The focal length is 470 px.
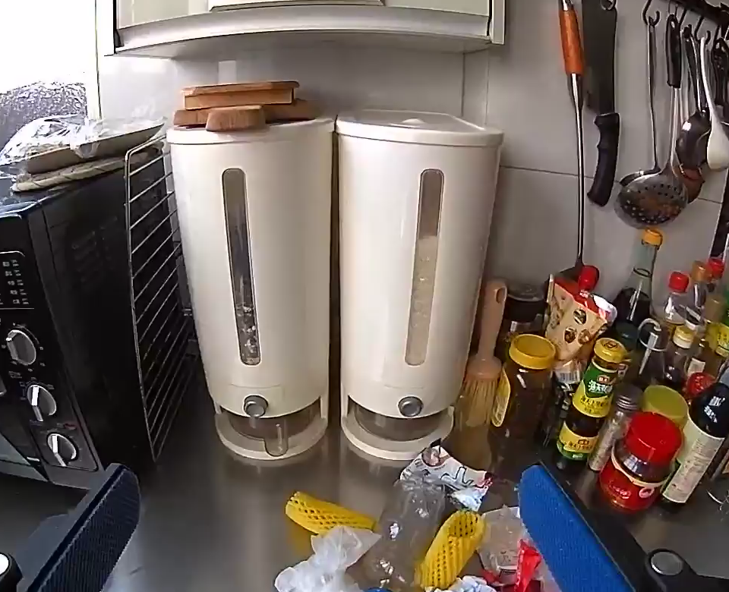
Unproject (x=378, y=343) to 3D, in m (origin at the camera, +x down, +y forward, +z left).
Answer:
(0.050, 0.494, -0.015)

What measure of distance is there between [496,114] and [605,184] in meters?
0.182

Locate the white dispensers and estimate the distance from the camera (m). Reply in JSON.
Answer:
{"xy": [294, 276], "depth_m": 0.460}

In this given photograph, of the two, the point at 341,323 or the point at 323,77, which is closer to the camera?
the point at 341,323

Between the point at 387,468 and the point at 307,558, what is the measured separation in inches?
6.41

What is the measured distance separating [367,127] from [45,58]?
64.6 centimetres

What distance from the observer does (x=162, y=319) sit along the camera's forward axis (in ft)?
1.755

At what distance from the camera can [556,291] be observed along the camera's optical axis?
0.573 m

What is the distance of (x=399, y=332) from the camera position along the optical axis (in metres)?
0.478

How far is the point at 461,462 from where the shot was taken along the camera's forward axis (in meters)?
0.558

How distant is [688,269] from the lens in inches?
25.72

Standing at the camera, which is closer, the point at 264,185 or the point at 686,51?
the point at 264,185

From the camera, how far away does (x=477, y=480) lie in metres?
0.484

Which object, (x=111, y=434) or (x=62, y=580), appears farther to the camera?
(x=111, y=434)

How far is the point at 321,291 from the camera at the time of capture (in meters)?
0.502

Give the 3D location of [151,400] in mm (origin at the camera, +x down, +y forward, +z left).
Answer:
(124, 514, 257)

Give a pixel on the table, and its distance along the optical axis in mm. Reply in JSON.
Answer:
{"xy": [211, 514], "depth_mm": 463}

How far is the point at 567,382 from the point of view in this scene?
1.835 ft

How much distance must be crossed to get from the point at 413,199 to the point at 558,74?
0.317 m
